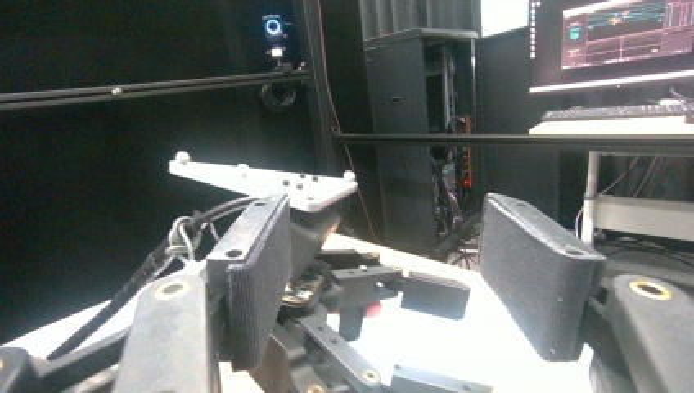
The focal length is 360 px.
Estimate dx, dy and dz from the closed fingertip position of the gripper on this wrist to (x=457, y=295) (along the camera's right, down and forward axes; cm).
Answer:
(5.9, 5.4, 10.5)

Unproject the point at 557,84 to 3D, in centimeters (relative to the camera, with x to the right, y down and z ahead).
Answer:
(85.8, -45.6, 144.0)

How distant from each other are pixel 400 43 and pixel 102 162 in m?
1.27

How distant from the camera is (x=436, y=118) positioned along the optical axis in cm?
214.2

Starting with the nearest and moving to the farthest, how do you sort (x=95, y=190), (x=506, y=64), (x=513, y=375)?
(x=513, y=375)
(x=95, y=190)
(x=506, y=64)

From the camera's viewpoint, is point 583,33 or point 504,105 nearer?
point 583,33

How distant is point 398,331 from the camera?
1.417 ft

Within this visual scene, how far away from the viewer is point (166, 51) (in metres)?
1.19

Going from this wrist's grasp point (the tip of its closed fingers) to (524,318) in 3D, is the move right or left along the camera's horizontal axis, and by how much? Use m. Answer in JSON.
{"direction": "right", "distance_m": 0.032}

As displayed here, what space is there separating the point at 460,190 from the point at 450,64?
750mm

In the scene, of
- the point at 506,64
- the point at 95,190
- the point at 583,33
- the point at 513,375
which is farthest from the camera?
the point at 506,64

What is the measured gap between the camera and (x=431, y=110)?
2111 mm

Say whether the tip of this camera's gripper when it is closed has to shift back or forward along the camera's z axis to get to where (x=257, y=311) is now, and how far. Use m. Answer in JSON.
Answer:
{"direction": "back", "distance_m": 0.040}

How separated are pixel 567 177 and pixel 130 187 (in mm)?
1822

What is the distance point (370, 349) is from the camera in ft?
1.33

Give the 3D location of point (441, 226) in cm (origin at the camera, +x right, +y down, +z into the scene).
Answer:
(51.5, 16.7, 194.7)

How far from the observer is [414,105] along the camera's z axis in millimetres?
1658

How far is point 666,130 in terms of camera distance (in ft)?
3.19

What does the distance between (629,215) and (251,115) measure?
1608mm

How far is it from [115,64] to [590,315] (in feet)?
4.40

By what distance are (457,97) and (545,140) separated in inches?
46.12

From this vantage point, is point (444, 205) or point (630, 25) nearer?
point (630, 25)

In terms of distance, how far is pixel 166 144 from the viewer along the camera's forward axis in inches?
47.99

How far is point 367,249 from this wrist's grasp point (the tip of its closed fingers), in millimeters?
588

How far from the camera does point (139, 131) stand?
1.15m

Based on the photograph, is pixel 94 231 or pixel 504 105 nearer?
pixel 94 231

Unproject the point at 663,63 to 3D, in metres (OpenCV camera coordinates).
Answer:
(1.102, -0.463, 1.230)
